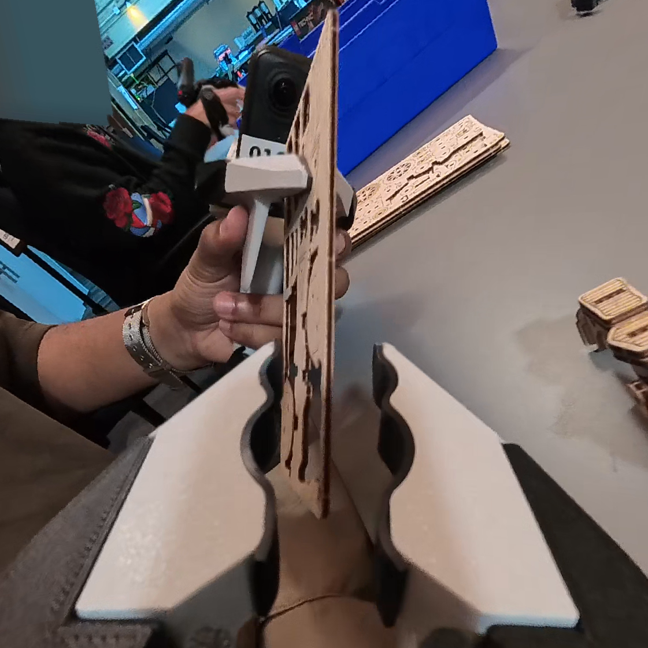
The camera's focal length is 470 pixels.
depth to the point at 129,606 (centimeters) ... 6
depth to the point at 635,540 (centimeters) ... 13
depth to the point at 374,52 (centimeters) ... 52
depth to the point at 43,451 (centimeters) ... 29
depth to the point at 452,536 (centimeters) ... 7
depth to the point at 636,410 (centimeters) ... 16
